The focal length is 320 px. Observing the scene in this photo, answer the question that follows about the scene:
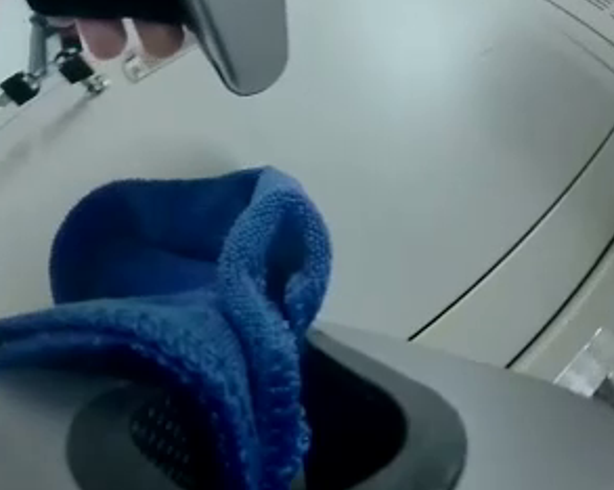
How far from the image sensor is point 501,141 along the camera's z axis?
0.442 feet

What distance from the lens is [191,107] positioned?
15.7 cm

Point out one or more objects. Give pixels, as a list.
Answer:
- blue cloth [200, 306]

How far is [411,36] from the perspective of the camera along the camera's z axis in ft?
0.517

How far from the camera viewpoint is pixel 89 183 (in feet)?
0.486

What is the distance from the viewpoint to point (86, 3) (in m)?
0.071

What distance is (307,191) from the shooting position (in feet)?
0.451

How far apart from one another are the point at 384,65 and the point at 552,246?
12.1 cm

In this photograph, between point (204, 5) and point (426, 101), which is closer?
point (204, 5)

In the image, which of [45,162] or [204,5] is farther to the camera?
[45,162]

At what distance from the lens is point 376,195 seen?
0.439 ft

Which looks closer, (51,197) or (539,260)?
(539,260)

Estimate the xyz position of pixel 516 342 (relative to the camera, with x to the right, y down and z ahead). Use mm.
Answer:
(79, 40, 113)

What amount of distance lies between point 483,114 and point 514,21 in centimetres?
9.3

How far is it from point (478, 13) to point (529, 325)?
18.7 centimetres

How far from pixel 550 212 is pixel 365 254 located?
0.085 m

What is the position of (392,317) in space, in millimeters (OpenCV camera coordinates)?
(32, 28, 121)

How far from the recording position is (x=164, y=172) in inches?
5.75
